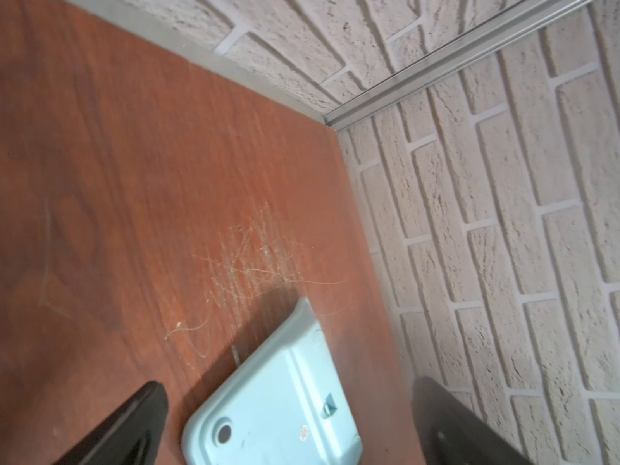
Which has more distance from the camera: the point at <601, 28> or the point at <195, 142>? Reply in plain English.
I think the point at <601, 28>.

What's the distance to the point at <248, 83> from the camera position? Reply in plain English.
Looks like 10.7 inches.

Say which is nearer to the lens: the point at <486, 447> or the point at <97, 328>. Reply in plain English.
It's the point at <486, 447>.

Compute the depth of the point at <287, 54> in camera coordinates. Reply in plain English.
The camera is 11.4 inches from the point at <287, 54>.

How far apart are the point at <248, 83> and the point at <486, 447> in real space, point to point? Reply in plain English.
Around 11.9 inches, point to point.

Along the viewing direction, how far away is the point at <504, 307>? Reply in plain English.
That's 17.2 inches.

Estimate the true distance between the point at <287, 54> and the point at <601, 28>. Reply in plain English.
That's roughly 15.1 inches.

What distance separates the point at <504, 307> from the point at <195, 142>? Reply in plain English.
Somewhere around 19.6 inches.

